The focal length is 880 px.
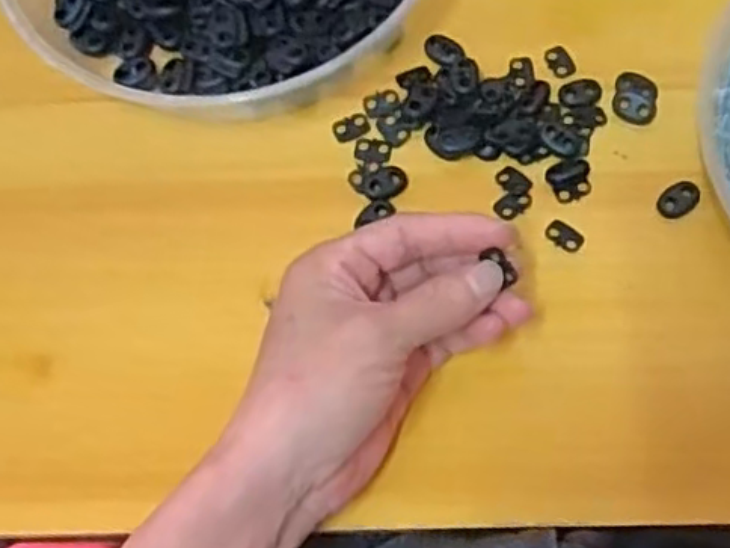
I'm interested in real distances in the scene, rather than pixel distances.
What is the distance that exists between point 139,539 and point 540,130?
0.257 metres

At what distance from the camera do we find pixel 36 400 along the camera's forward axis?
0.424 m

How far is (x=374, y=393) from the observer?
335 millimetres

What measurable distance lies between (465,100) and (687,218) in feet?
0.404

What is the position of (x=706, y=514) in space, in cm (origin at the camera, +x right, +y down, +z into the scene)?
(15.1, 10.5, 36.5)

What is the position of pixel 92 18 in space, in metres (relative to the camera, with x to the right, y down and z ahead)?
(-0.137, -0.131, 0.490)

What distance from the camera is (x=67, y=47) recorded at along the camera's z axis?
1.615ft

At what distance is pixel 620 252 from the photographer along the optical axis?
0.410 meters

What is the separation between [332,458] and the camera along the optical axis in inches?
13.24

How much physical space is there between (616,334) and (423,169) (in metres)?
0.126

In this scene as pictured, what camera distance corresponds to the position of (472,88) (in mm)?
443

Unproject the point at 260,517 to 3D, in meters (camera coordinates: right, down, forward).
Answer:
(-0.037, 0.091, 0.332)

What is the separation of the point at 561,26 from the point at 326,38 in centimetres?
12.3

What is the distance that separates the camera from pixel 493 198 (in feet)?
1.408

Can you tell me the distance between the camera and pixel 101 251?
0.431 metres

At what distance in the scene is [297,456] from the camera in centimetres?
33.0
